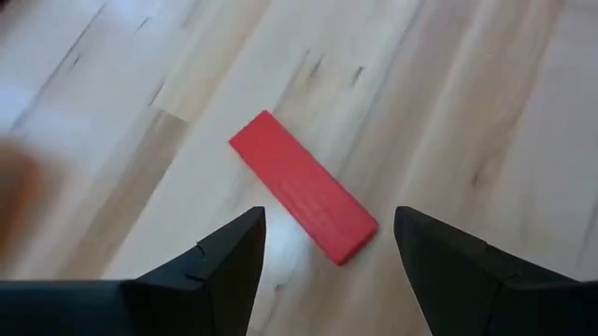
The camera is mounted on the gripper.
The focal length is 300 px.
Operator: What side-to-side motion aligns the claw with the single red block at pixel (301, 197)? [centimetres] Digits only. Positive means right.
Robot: -1.1
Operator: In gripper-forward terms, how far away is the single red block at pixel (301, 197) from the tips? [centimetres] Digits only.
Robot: 4.7
